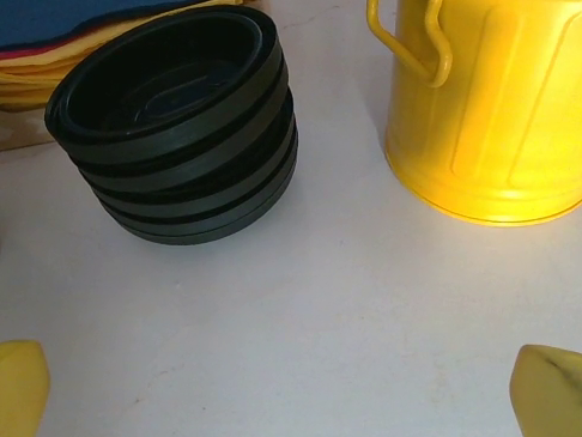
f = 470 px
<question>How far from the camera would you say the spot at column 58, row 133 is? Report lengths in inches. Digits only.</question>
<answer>6.0</answer>
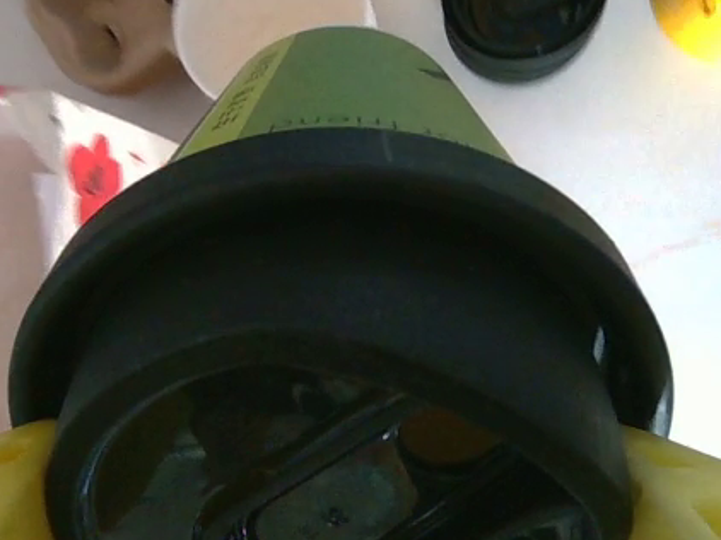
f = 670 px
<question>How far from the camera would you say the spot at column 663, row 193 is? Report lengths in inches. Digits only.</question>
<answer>16.5</answer>
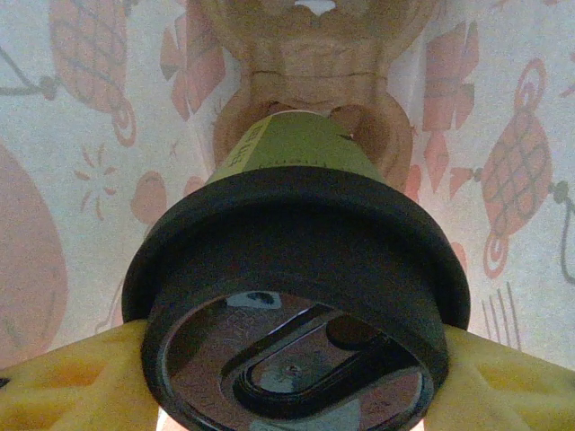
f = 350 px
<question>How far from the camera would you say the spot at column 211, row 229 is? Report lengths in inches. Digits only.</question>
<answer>3.0</answer>
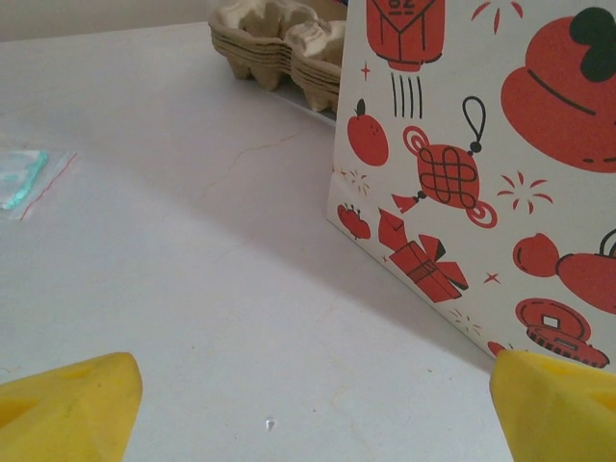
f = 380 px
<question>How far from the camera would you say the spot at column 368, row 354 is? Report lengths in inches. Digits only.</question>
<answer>10.1</answer>
